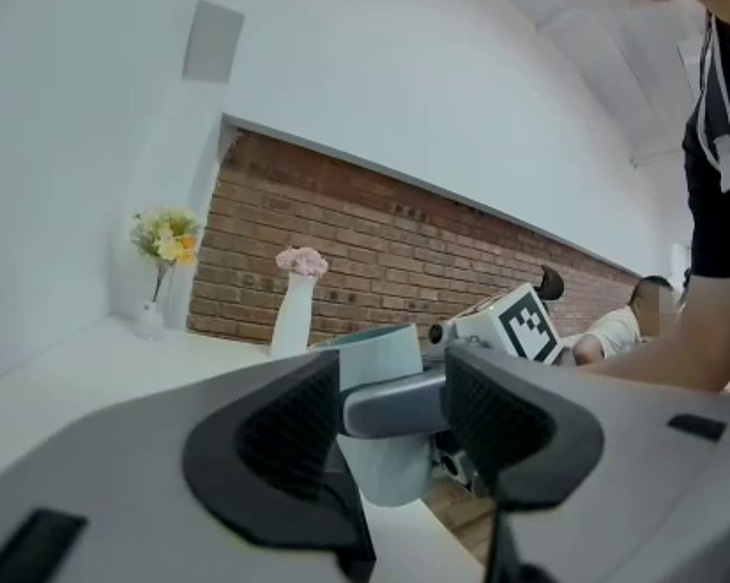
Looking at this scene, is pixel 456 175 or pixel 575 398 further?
pixel 456 175

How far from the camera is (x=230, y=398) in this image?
0.259 ft

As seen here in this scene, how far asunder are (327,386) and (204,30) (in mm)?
871

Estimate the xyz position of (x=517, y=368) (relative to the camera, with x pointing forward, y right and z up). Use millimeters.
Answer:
(92, 55, -31)

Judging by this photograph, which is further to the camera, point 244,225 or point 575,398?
point 244,225

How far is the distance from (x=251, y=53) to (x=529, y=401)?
3.429ft

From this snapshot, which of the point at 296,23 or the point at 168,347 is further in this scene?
the point at 296,23

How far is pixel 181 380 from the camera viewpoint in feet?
1.550

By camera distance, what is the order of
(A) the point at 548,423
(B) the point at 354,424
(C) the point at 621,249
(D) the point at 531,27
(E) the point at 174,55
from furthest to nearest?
(C) the point at 621,249 → (D) the point at 531,27 → (E) the point at 174,55 → (B) the point at 354,424 → (A) the point at 548,423

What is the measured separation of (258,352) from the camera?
70.0 centimetres

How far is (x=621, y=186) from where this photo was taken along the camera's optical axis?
5.954ft

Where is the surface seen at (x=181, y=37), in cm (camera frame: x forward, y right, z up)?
(41.4, -49.6, 59.5)

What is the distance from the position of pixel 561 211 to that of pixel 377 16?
4.946 feet

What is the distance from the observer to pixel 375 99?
2.656ft

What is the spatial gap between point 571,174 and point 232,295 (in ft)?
6.788

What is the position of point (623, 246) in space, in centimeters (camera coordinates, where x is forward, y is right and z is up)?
(190.7, 250.2, 30.0)

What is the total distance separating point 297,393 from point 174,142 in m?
0.799

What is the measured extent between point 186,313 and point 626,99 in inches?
144.53

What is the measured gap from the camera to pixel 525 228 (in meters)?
1.408

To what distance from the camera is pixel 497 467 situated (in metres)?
0.091

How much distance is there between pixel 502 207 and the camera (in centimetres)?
113.1

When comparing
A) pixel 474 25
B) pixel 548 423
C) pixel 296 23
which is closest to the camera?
pixel 548 423

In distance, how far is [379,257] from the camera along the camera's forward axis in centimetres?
106.1
